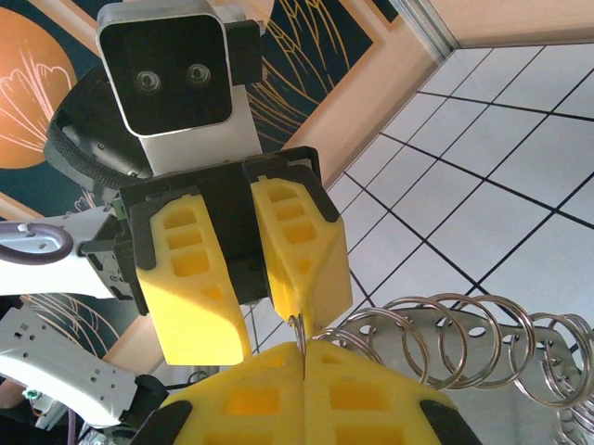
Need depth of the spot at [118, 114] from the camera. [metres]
0.205
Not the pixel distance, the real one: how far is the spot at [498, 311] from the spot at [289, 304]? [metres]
0.289
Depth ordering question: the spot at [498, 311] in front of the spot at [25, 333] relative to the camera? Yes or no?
Yes.
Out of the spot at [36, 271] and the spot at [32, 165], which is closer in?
spot at [36, 271]
